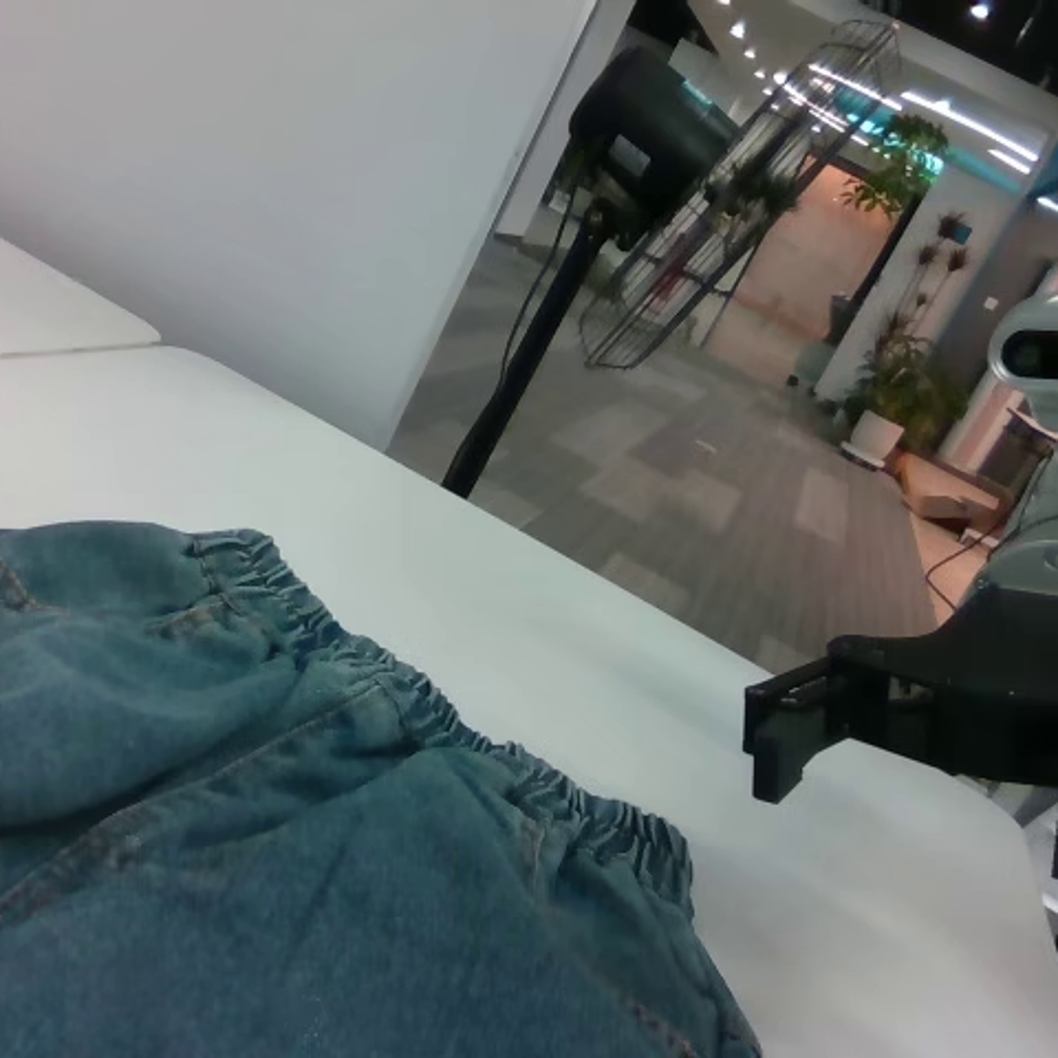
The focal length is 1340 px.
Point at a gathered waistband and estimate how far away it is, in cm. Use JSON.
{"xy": [243, 563], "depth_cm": 51.5}
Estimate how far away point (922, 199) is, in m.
4.981
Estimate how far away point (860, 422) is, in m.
5.183
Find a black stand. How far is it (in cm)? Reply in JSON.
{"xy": [600, 219], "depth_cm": 121.0}
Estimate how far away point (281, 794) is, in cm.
41.5
